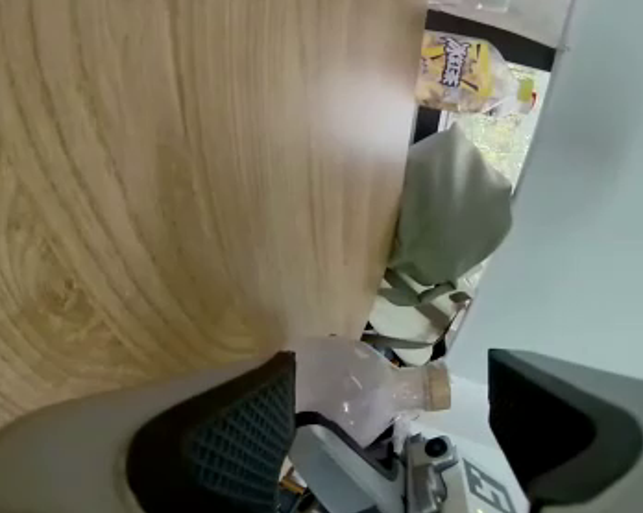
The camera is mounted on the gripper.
> Given point (x=217, y=261) and point (x=595, y=152), return the one closer to the camera.
point (x=217, y=261)
> Tell me the distance between the camera and point (x=636, y=85). Report lengths in millimeters.
206
> How far apart are point (x=636, y=85) and point (x=235, y=45) in real space, point to point, in millimeters?
574
